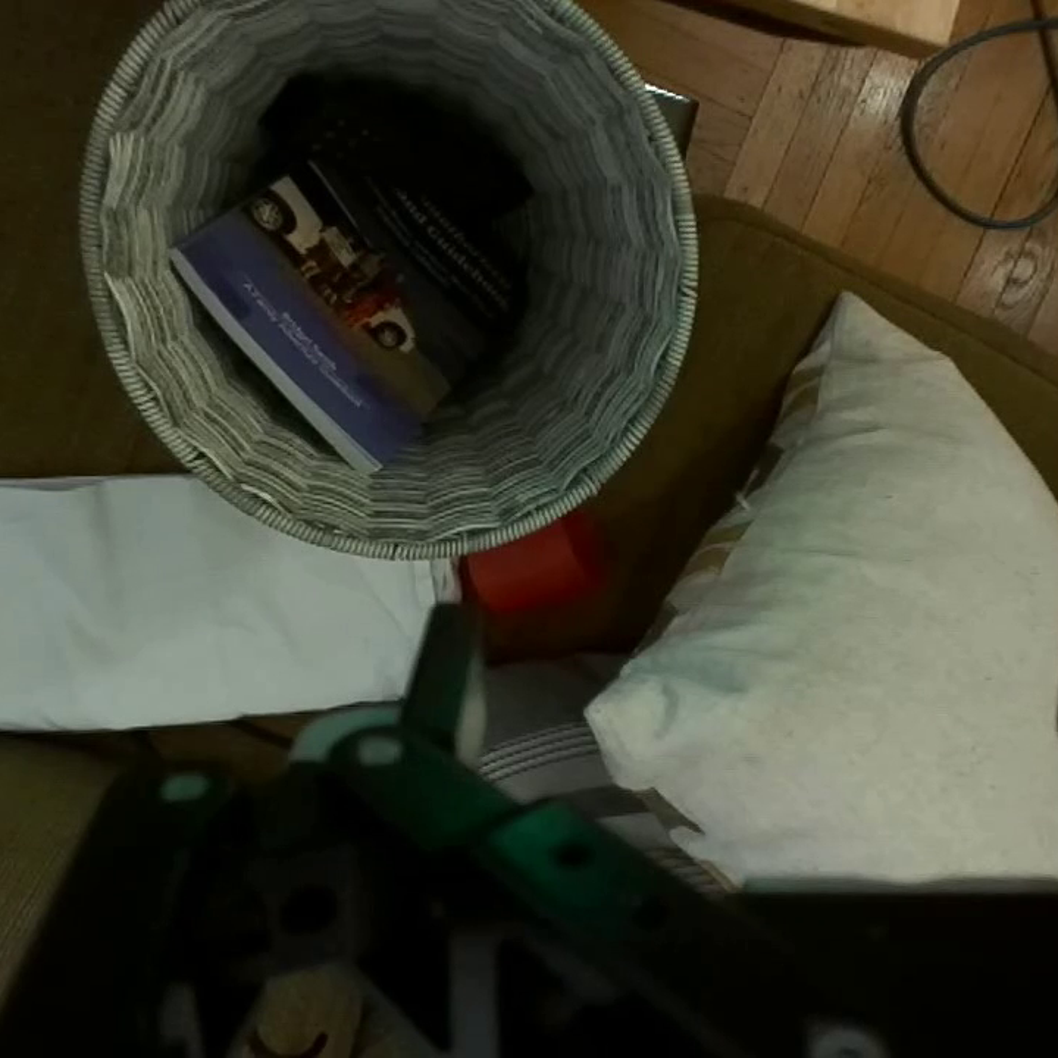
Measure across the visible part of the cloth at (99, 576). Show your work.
Actual size ≈ 18.2 cm
Endpoints: (99, 728), (100, 481)
Size in the image = √((100 - 99)² + (728 - 481)²) = 247 px
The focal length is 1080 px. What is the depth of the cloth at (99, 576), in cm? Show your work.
Depth = focal length × actual size / size in the image = 1080 × 18.2 / 247 = 79.6 cm
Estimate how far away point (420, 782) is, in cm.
11.0
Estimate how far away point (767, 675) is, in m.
0.540
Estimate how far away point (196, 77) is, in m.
0.506
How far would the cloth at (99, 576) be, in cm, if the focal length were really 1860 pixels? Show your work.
Depth = focal length × actual size / size in the image = 1860 × 18.2 / 247 = 137.1 cm
